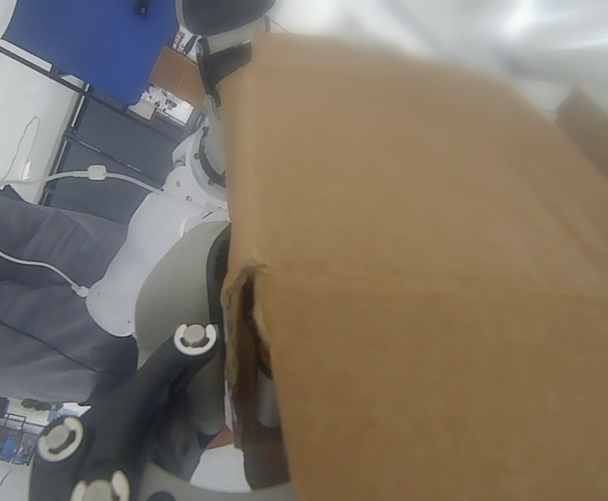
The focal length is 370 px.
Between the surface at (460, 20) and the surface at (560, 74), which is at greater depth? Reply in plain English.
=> The surface at (460, 20) is further away.
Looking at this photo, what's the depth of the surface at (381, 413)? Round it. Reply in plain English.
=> I'd say 6 cm.
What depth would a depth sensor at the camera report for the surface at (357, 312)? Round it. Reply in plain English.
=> 7 cm.
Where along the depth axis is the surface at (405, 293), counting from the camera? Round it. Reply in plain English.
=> Maybe 7 cm.
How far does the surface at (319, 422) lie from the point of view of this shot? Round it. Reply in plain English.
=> Maybe 6 cm.
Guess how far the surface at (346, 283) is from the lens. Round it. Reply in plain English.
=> 7 cm.
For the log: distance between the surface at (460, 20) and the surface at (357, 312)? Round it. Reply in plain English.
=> Straight line: 675 cm.
